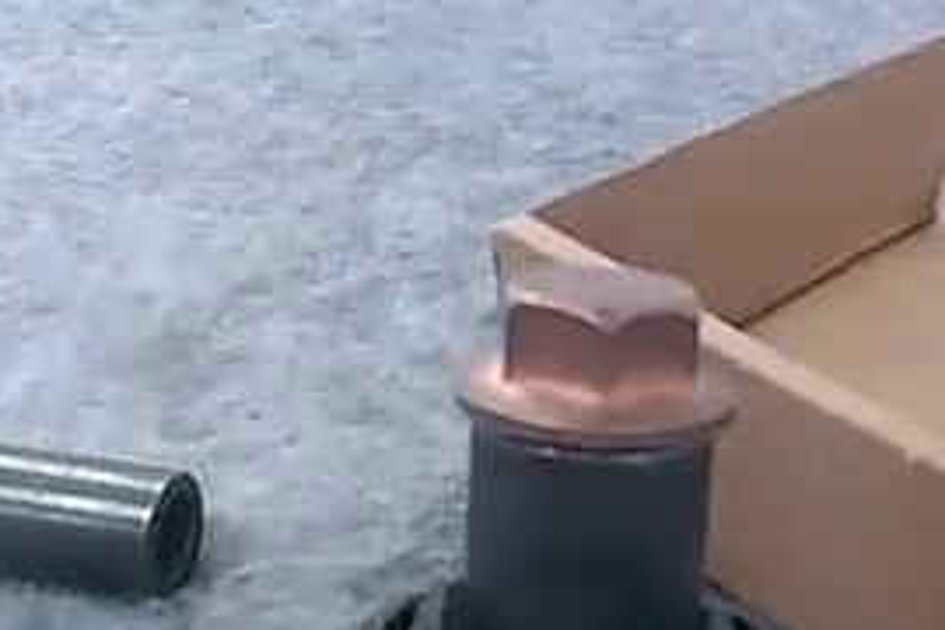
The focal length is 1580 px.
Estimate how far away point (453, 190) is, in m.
0.311
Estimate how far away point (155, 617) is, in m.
0.206
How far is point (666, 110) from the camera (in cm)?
34.5
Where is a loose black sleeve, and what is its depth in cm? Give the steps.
Position in the image: (61, 512)
Endpoints: (49, 591), (68, 455)
Size in pixels = sqrt((68 - 49)^2 + (591 - 455)^2) = 137 px
Actual size ≈ 1.8 cm
Depth = focal length * actual size / size in pixels = 1580 * 1.8 / 137 = 20.8 cm
